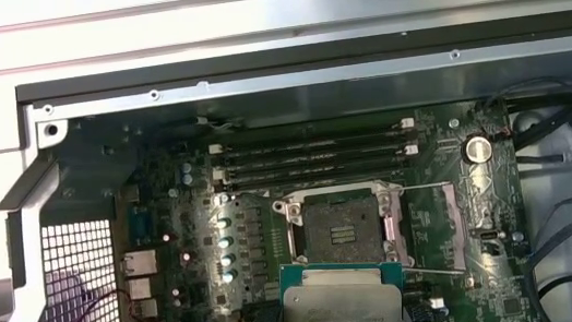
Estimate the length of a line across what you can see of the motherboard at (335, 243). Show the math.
Actual size ≈ 30.1 cm
Opposite edges: (125, 255), (526, 233)
Size in the image = √((526 - 125)² + (255 - 233)²) = 402 px
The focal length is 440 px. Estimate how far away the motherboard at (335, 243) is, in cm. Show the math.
Distance = focal length · actual size / size in the image = 440 · 30.1 / 402 = 32.9 cm
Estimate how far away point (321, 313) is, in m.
0.159
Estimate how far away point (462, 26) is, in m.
0.196
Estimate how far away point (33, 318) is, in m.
0.200
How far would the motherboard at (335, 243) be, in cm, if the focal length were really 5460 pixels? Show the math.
Distance = focal length · actual size / size in the image = 5460 · 30.1 / 402 = 408.8 cm
